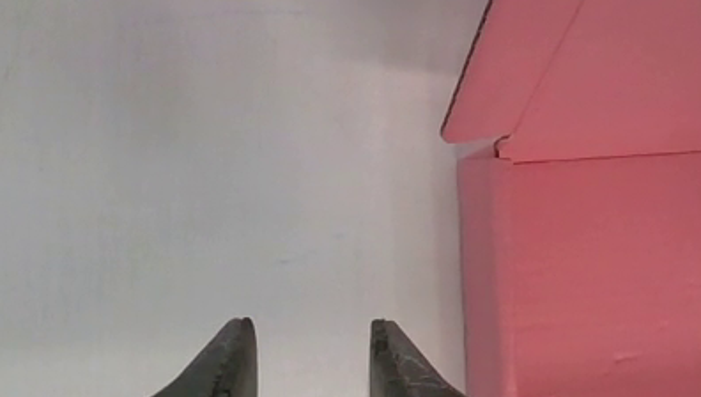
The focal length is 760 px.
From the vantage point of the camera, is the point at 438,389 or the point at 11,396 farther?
the point at 11,396

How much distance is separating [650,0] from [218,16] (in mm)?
99

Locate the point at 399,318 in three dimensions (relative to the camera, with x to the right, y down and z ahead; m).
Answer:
(0.012, 0.031, 0.198)

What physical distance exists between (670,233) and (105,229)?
0.147m

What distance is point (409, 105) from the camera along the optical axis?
0.196 m

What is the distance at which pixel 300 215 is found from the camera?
0.632 feet

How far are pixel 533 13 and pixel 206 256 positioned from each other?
0.319 feet

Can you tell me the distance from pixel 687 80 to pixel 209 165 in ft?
0.363

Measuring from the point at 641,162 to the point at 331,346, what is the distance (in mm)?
94

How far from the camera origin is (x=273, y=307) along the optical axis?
192 mm

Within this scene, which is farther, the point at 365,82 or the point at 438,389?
the point at 365,82

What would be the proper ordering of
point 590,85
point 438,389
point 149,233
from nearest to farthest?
point 438,389
point 590,85
point 149,233

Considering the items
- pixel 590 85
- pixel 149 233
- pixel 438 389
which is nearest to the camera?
pixel 438 389

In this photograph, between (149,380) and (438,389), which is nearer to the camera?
(438,389)

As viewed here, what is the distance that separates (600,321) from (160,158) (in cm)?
12.3

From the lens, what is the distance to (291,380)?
0.636 feet

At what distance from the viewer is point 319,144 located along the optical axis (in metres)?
0.193

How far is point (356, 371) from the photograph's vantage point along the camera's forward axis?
0.196 metres

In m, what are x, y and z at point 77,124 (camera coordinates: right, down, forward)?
(-0.067, -0.018, 0.183)

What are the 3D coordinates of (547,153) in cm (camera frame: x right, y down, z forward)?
(5.0, -1.1, 19.6)

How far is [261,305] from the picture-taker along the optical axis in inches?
7.56

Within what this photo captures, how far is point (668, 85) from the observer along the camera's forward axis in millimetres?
169

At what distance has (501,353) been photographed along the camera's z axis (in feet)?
0.640
